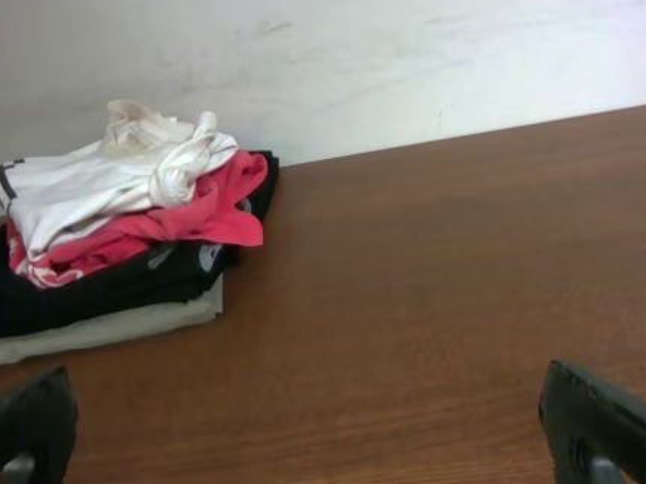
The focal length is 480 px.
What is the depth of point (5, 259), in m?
0.402
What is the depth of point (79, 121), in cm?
60.1
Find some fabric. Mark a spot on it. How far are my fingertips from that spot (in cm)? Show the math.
Where the fingertips would meet: pixel (308, 389), depth ≈ 9.5 cm
Fabric: pixel (61, 193), depth ≈ 39.5 cm
Ahead = object depth − fingertip depth = 39.5 − 9.5 = 30.0 cm
Right of the fingertips ≈ -20.6 cm
Down from the fingertips ≈ -5.4 cm
Straight-line distance = √(ahead² + right² + down²) = √(30.0² + (-20.6)² + (-5.4)²) = 36.8 cm
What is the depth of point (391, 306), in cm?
36.7
